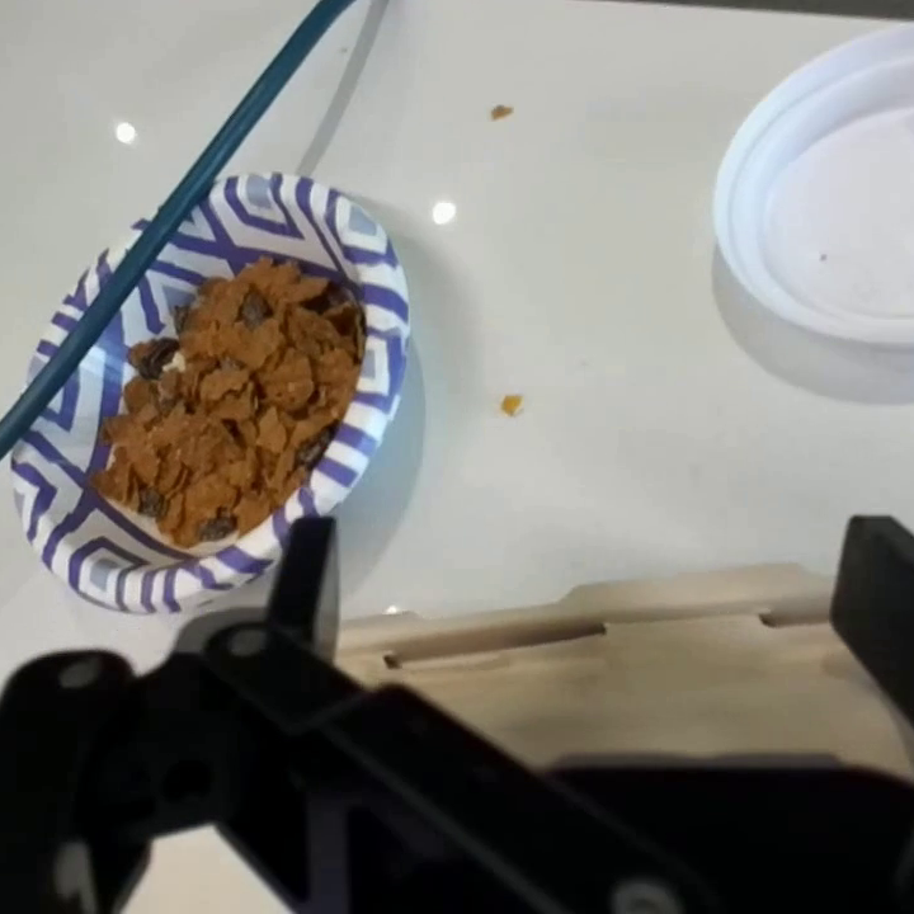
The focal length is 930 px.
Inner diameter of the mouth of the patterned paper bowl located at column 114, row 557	13 cm
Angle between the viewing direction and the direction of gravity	33 deg
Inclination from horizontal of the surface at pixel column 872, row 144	3 deg
